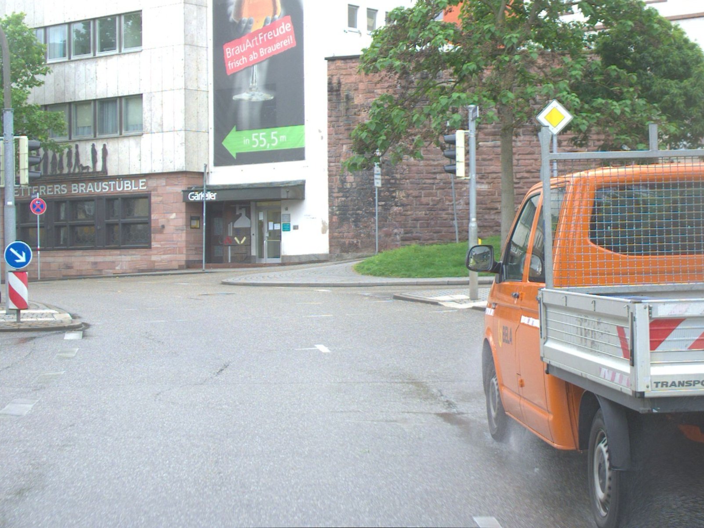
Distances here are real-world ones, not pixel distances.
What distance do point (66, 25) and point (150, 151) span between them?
7793 millimetres

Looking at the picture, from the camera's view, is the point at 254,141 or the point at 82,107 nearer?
the point at 254,141

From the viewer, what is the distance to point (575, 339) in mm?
7996

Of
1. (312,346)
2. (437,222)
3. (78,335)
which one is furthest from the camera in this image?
(437,222)

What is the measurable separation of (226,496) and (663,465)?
321cm

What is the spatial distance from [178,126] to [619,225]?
170ft

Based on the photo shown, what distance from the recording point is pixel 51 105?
59.3 m

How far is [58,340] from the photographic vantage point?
21.3 m

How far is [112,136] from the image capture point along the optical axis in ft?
201

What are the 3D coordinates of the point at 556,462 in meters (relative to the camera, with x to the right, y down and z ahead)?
(1.27, 1.22, 9.34)

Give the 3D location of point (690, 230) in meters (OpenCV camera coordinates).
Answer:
(1.85, -0.18, 8.22)

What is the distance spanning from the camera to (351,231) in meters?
54.7

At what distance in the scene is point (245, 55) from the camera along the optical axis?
5842cm

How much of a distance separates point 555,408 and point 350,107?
4628cm

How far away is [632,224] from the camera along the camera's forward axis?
8.06m

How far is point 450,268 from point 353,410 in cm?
2613

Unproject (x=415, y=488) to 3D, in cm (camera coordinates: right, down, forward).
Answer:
(38, 134, 910)

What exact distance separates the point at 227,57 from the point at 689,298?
51.9 m

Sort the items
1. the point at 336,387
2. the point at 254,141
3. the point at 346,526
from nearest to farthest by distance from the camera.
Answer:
1. the point at 346,526
2. the point at 336,387
3. the point at 254,141

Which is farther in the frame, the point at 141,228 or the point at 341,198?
the point at 141,228

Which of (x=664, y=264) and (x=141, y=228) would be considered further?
(x=141, y=228)

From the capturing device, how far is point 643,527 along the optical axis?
643 centimetres

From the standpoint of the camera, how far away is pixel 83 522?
8.16 m
